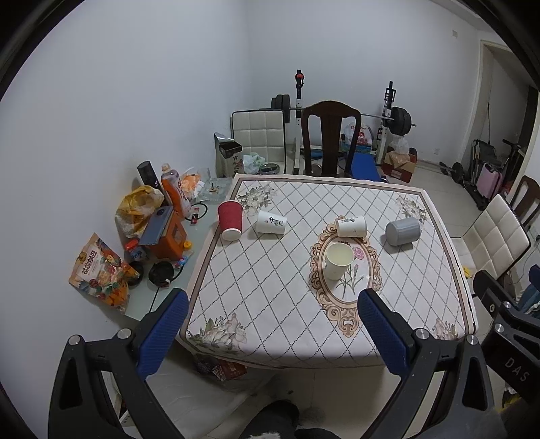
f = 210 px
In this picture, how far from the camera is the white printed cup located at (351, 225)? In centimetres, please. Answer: About 60.1 centimetres.
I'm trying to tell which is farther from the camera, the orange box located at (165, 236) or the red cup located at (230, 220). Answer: The red cup, it's more distant.
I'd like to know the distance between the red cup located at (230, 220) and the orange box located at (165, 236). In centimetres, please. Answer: roughly 20.7 centimetres
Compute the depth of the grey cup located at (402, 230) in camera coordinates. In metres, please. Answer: 0.549 metres, roughly.
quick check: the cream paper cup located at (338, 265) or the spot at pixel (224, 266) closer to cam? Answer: The cream paper cup located at (338, 265) sits closer.
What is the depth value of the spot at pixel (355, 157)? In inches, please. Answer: Around 75.7 inches.
